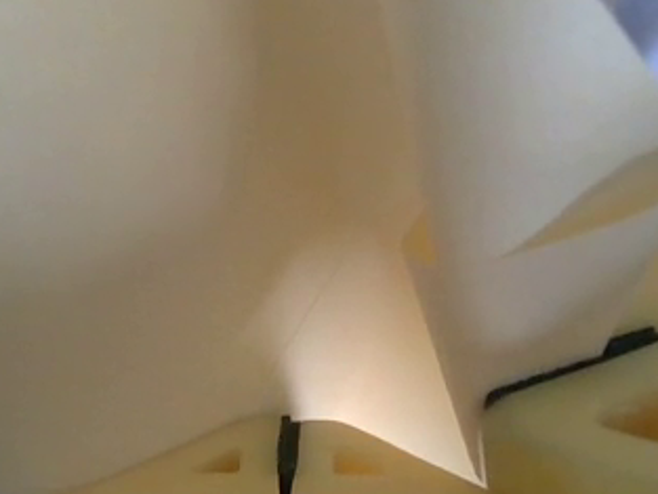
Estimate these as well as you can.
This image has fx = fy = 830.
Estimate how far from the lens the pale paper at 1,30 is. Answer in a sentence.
Along the camera's viewing axis, the pale paper at 1,30 is 2.3 in out.
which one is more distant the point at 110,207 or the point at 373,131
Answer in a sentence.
Of the point at 110,207 and the point at 373,131, the one farther from the camera is the point at 373,131.
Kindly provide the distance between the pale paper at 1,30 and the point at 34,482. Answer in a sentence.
The 3D distance between the pale paper at 1,30 and the point at 34,482 comes to 1.6 in.
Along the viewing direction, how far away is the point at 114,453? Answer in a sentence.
In camera coordinates, the point at 114,453 has a depth of 3.2 in.
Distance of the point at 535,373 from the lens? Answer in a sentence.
Judging by eye, the point at 535,373 is 2.8 in from the camera.
